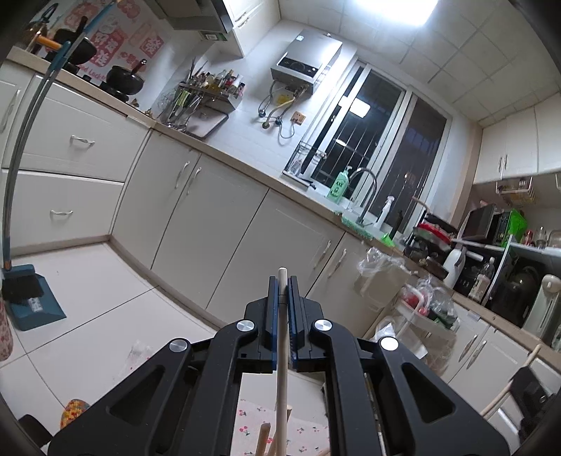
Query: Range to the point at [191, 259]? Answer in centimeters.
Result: 97.6 centimeters.
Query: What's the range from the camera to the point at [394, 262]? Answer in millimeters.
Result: 773 millimeters.
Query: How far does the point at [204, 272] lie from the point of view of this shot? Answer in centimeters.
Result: 97.5 centimeters.
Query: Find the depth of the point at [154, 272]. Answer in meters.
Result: 1.005 meters.
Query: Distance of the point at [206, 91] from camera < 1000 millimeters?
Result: No.
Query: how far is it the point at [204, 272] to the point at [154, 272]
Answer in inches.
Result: 12.6 inches.
